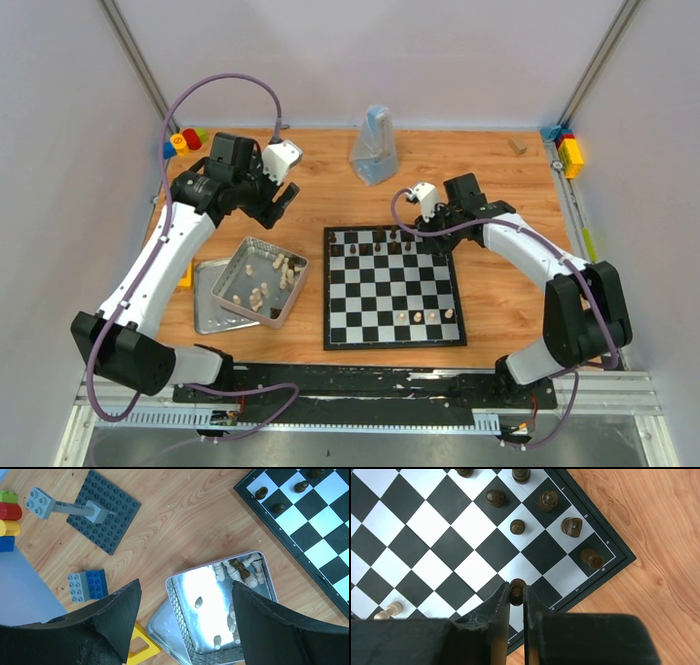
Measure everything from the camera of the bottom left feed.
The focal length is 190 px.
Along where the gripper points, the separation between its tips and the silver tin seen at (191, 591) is 11 centimeters.
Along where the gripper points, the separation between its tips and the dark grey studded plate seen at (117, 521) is 22 centimeters.
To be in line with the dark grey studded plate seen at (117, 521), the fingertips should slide 14 centimeters left.
